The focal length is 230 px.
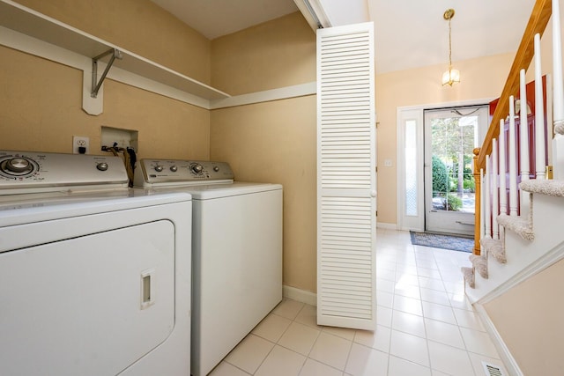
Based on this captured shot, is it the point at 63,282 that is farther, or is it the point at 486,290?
the point at 486,290

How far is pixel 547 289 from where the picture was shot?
36.8 inches

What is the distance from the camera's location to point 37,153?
40.1 inches

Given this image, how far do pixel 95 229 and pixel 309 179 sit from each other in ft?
4.40

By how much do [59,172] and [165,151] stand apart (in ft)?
2.69

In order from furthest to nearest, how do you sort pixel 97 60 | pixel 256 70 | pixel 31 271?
pixel 256 70, pixel 97 60, pixel 31 271

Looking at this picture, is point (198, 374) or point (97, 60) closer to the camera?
point (198, 374)

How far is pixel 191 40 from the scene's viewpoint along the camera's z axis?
2053mm

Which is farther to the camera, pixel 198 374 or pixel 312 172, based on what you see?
pixel 312 172

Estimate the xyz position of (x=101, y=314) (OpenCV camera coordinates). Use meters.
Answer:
(-0.59, 0.41, 0.74)

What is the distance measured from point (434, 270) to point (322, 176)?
1855 millimetres

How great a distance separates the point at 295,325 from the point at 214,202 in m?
1.05

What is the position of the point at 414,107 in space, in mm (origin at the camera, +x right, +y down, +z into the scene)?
(2250, -1360, 3859)

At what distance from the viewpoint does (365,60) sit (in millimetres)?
1435

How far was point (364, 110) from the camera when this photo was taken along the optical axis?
56.8 inches

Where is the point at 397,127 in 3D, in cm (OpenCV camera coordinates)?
(203, -107, 401)

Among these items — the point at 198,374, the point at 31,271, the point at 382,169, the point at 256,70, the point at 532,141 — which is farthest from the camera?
the point at 382,169

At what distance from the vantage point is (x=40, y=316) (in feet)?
2.05

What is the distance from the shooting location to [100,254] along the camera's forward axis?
2.42ft

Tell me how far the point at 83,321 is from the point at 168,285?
0.94 feet

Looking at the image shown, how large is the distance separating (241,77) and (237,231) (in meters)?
1.45

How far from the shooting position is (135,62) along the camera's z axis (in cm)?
143

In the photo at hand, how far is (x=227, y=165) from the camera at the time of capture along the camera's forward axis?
6.53 ft
